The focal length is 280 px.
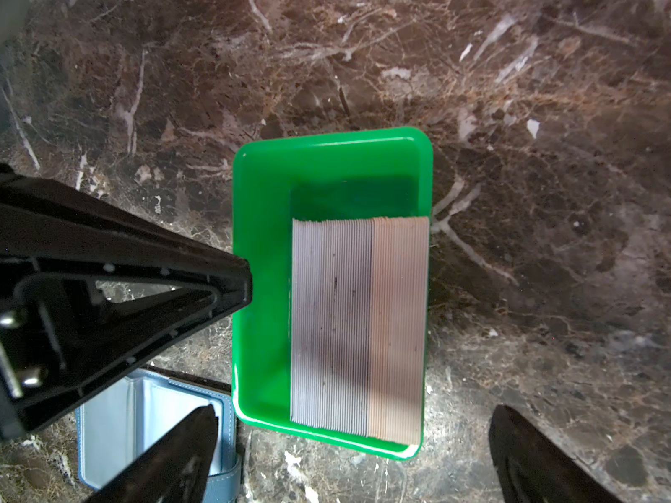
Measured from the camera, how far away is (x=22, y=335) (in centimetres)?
8.8

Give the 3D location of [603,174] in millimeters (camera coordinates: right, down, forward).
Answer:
(123, -33, 123)

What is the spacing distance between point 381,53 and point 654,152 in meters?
0.136

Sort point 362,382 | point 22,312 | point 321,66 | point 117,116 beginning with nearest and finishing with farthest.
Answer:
point 22,312
point 362,382
point 321,66
point 117,116

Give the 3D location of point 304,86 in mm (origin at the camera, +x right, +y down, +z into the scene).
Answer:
(-18, -93, 175)

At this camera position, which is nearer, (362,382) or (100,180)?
(362,382)

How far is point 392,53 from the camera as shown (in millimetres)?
156

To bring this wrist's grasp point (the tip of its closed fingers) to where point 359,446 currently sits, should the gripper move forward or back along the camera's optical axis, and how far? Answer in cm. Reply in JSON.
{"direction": "forward", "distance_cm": 2.8}

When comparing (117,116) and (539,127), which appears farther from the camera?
(117,116)

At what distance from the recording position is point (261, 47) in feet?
0.605

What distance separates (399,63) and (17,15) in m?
0.343

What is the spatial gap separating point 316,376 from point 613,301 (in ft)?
0.456

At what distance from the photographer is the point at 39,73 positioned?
0.260m

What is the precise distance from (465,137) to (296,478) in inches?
8.52

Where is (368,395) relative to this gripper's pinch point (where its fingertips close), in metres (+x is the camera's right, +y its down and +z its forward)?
(0.009, 0.002, 0.020)

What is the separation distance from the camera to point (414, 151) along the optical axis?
0.386ft

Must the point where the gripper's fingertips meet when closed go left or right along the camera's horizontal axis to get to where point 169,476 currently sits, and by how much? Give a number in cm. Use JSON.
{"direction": "left", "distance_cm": 4.6}

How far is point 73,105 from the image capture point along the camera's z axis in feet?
0.809

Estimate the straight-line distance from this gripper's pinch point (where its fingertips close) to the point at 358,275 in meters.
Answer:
0.049

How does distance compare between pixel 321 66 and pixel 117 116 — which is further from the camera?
pixel 117 116

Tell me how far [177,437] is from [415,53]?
0.606 feet

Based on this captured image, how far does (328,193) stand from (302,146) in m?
0.041

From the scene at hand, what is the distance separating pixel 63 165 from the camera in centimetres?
25.3

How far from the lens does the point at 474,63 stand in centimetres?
14.1

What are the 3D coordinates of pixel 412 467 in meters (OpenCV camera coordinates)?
(0.044, 0.115, 0.154)

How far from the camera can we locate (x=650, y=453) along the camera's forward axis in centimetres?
11.6

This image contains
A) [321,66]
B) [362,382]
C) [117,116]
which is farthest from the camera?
[117,116]
